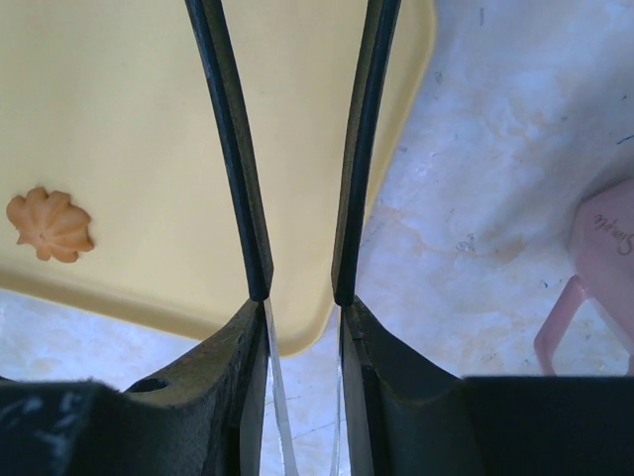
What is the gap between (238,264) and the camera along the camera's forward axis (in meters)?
0.249

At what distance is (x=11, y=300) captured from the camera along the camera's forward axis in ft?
0.919

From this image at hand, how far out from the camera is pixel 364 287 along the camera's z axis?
264 millimetres

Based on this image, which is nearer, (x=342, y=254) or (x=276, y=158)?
(x=342, y=254)

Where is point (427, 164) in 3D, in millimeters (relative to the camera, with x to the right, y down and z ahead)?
(59, -39, 228)

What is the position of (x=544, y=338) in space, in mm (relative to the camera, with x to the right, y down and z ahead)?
(110, 49, 205)

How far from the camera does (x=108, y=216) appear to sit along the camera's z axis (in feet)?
0.786

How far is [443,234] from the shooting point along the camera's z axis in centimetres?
24.6

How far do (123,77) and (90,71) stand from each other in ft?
0.052

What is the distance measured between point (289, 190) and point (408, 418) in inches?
7.42

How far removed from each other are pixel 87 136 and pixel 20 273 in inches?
3.97

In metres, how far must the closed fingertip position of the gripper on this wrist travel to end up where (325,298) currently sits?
0.105

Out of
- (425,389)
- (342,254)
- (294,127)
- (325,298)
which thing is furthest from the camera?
(325,298)

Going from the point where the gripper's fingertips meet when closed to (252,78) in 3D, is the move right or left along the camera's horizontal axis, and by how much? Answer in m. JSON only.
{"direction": "left", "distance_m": 0.028}

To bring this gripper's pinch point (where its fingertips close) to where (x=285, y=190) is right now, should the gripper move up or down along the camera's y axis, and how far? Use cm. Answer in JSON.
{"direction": "up", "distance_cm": 4.7}

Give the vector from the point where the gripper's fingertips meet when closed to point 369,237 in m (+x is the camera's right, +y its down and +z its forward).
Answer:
(0.033, -0.022, 0.100)

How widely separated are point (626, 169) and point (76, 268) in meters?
0.315

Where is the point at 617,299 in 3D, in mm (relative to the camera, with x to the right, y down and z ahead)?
(130, 27, 182)

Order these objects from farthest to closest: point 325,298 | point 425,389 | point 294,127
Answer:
point 325,298
point 294,127
point 425,389

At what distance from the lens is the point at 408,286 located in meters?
0.262

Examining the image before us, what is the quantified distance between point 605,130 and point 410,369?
204 mm

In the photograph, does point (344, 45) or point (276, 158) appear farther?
point (276, 158)

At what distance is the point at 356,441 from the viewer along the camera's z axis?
99 mm

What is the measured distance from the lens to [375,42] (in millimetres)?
105

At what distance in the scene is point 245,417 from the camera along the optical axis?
86 millimetres

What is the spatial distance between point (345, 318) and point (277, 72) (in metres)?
0.134

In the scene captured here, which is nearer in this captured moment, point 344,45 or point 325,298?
point 344,45
